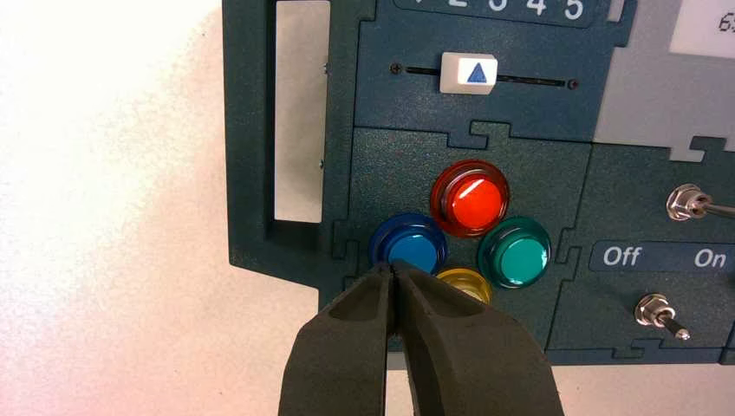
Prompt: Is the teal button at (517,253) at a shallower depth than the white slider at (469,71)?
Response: No

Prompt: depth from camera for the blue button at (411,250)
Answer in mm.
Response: 149 mm

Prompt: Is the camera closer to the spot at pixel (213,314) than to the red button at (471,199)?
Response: No

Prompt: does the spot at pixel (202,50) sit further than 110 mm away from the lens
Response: Yes

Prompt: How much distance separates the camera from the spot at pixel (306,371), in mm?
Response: 70 mm

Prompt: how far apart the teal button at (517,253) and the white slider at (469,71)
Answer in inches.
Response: 3.0 in

